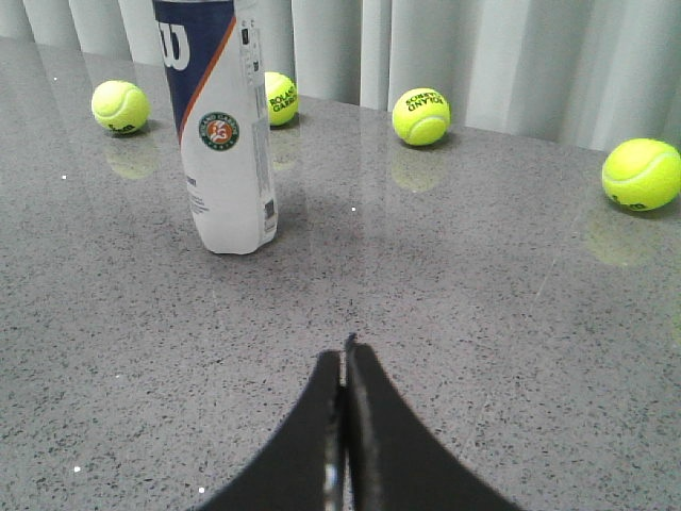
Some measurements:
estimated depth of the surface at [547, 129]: 0.67 m.
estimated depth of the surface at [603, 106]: 0.62 m.
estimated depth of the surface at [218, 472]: 0.29 m.
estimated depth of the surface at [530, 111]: 0.65 m.
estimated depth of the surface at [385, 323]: 0.38 m.
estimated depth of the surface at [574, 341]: 0.36 m.
